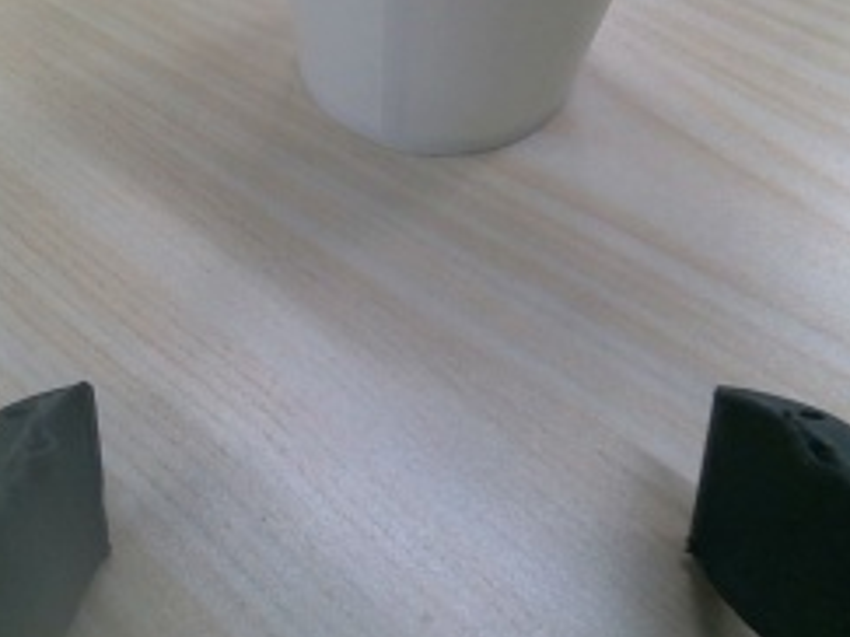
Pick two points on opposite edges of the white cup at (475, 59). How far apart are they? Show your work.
Real size: about 5.0 cm
Edge pixels: (302, 59), (578, 59)
Size in pixels = 578 - 302 = 276 px
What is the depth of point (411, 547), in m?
0.10
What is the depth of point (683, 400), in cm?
11.6
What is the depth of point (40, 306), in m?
0.12
